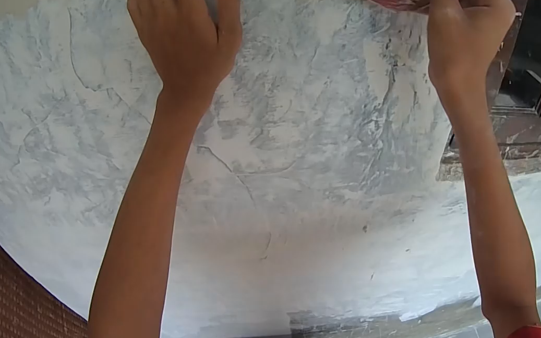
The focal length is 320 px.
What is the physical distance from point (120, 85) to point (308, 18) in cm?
20.7

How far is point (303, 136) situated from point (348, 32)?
13.2 cm

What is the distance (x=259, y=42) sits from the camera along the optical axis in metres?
0.287

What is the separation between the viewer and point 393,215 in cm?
48.0

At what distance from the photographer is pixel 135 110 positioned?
333 mm

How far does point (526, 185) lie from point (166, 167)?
58.4 cm

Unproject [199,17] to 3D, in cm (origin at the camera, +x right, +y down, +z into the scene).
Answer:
(-6.0, -11.8, 22.8)

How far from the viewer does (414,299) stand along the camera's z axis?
0.803 metres

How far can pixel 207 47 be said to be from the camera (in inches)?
9.87

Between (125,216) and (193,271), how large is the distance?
15.13 inches

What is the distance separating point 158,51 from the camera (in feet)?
0.846

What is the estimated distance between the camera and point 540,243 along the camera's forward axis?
0.648 metres

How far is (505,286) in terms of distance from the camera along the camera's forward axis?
231 millimetres

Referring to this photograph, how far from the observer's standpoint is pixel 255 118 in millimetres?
349

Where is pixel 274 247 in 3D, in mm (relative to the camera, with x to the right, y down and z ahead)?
(4, 134, 535)

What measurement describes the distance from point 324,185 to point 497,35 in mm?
295

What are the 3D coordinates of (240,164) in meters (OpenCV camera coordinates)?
(-0.037, -0.006, 0.393)

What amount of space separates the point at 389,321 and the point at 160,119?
98.0cm
